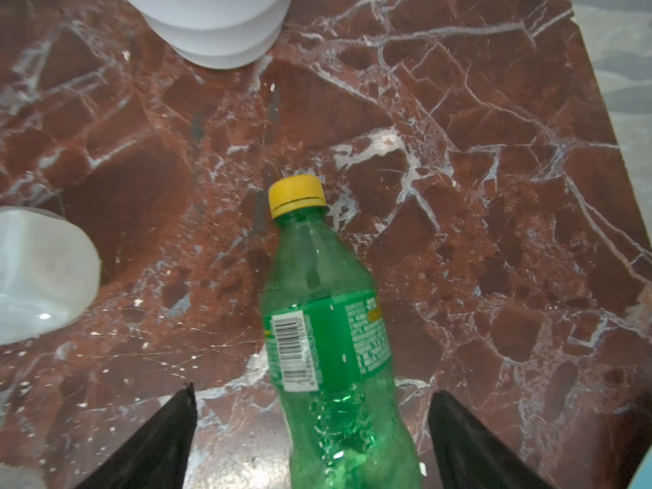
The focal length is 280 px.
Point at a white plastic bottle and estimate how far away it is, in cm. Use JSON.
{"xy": [13, 265], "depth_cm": 12.4}
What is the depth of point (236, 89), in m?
0.192
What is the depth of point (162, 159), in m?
0.182
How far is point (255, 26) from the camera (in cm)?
16.1
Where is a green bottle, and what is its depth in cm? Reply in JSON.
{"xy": [325, 335], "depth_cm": 12.1}
